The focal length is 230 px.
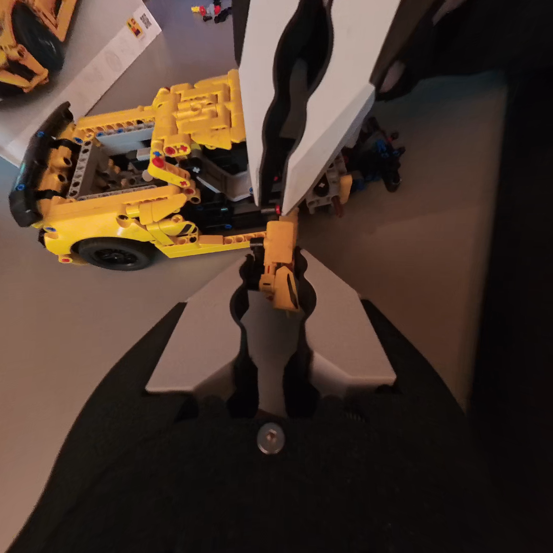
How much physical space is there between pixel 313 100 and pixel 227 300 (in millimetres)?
92

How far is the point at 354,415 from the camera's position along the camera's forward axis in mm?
64

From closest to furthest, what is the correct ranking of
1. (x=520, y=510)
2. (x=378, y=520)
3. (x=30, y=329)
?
(x=378, y=520) → (x=520, y=510) → (x=30, y=329)

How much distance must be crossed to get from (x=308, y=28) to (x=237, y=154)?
71 millimetres

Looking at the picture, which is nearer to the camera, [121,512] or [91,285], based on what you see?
[121,512]

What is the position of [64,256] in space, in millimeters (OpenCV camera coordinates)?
(-149, -14, 163)

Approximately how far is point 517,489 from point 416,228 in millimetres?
143

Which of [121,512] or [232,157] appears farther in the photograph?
[232,157]

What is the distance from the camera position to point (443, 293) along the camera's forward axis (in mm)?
149

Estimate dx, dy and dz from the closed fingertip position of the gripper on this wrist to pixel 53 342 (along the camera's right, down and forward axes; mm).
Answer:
(-167, 64, 21)

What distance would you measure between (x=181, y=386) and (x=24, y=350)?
0.654 ft

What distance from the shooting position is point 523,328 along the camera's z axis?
12.1 centimetres

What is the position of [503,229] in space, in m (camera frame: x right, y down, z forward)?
(0.146, -0.030, 0.150)

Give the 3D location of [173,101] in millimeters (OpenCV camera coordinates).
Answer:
(-64, -109, 144)

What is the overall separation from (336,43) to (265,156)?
49 mm

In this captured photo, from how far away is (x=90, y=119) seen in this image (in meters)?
0.178

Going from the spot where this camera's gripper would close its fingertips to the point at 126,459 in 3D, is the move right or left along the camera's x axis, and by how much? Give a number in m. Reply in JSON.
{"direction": "left", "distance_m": 0.030}

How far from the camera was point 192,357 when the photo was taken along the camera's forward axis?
0.071m

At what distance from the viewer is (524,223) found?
0.469 ft

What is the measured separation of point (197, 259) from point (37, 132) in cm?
14.1

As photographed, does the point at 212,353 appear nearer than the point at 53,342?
Yes

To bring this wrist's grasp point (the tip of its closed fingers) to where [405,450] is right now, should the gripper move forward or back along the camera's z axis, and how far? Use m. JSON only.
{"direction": "back", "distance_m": 0.105}

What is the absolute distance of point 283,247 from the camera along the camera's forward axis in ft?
0.407

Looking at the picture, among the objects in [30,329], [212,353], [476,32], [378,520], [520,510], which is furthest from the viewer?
[30,329]

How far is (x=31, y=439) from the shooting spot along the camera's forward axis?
15.1 cm

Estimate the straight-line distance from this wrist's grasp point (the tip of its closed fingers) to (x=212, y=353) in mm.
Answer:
91

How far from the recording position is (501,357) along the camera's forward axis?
0.122 m
